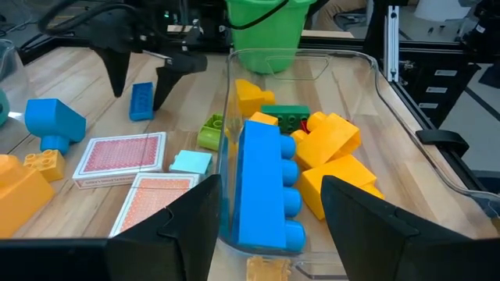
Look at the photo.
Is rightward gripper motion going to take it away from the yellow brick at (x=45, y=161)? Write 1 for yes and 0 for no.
1
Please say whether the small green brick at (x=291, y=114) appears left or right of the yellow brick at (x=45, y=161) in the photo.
Right.
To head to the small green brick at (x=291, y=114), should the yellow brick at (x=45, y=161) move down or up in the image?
Up.
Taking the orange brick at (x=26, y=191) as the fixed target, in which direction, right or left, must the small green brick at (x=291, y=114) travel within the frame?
Left.
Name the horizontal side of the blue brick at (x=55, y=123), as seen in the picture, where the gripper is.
Right.
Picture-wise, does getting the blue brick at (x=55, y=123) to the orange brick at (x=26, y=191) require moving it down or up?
Down.
